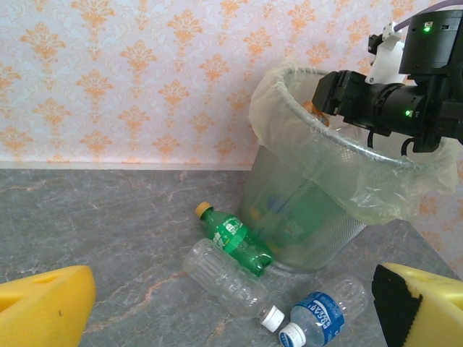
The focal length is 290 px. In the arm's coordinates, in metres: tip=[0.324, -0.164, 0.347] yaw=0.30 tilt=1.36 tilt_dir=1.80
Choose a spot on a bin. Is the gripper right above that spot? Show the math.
Bin: pixel (311, 217)
Going straight down, the gripper lands: below the image
Offset right in the image ≈ 0.172 m
Offset up in the image ≈ 0.229 m
Image right, in the arm's axes = (cos(yaw), sin(yaw)) = (cos(0.30), sin(0.30)) = (0.955, 0.296)
Image up, in the arm's axes = (-sin(yaw), cos(yaw)) = (-0.296, 0.955)
Move = offset right × image right + offset up × image up = 0.172 × (0.955, 0.296) + 0.229 × (-0.296, 0.955) = (0.096, 0.270) m
Goal = tip + move = (0.324, -0.164) + (0.096, 0.270) = (0.420, 0.106) m
Distance to move = √(0.096² + 0.270²) = 0.287 m
Lined up (within 0.02 m)? 0.287 ≥ 0.02, so no
